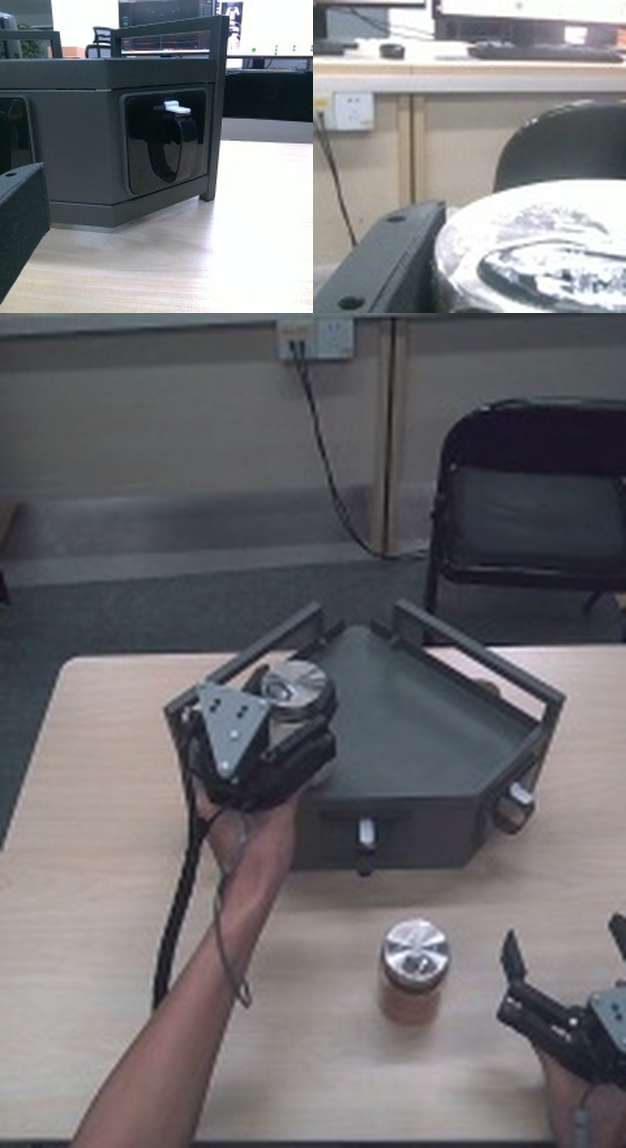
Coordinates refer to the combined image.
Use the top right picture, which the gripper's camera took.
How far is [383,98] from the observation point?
156.5 cm

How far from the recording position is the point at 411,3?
74.53 inches

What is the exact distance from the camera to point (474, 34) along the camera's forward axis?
1970mm

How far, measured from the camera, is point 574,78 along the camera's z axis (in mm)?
1696

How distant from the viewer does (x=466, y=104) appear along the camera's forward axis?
1643 mm

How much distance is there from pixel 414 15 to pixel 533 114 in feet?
1.826

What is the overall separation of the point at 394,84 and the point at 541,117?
0.638 m

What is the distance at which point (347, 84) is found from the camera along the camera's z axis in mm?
1520

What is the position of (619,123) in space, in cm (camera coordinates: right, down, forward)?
(25.0, -5.5, 98.7)

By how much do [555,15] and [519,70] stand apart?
0.378 metres

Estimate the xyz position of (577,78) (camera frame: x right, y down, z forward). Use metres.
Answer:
(0.309, -0.218, 1.699)

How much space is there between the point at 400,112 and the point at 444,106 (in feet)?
0.385

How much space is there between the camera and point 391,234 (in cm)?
9.4

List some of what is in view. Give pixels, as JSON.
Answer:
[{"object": "steel-lidded jar", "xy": [624, 300]}]

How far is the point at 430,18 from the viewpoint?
1938 millimetres
